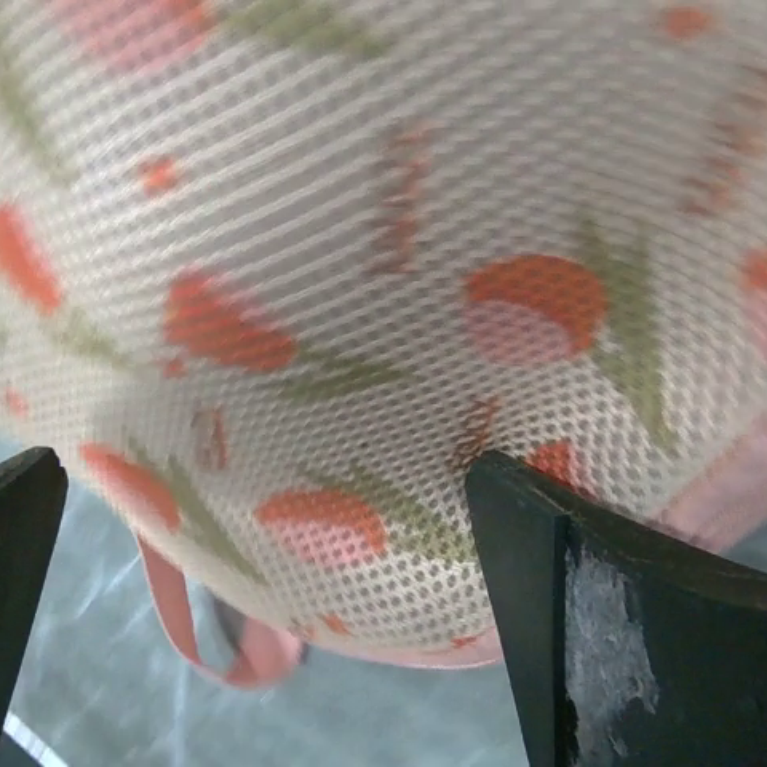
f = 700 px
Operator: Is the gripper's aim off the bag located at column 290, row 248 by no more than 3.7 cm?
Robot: No
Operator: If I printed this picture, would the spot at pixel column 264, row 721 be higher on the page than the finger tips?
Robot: No
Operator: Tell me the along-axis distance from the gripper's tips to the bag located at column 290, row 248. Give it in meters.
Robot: ~0.011 m
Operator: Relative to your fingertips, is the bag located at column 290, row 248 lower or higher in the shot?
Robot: Higher
